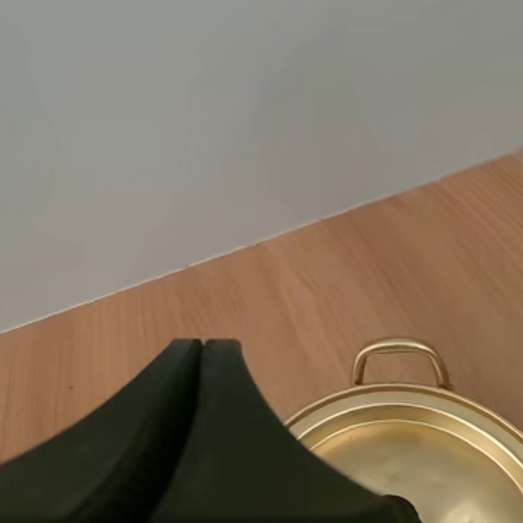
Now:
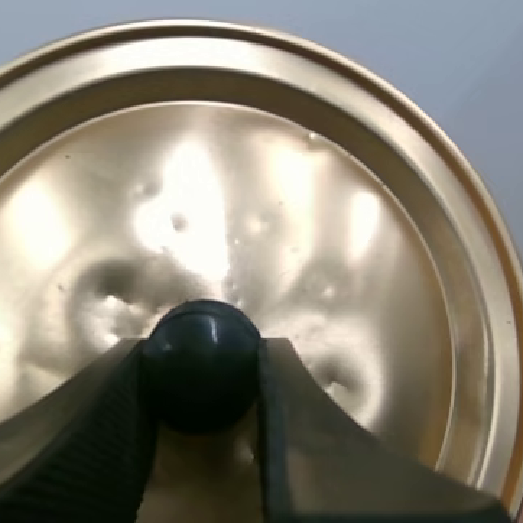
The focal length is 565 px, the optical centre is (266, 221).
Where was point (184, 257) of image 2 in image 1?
out of view
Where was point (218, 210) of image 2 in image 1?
out of view
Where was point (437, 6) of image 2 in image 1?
out of view
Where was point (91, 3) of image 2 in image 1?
out of view
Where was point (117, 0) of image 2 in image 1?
out of view
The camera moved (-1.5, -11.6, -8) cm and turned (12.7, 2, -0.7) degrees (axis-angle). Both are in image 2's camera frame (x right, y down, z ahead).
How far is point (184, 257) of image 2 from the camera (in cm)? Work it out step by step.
Match in image 1: out of view, so can't triangulate
Estimated depth ≈ 15.1 cm
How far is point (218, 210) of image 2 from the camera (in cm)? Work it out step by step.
Match in image 1: out of view, so can't triangulate
Estimated depth ≈ 15.5 cm
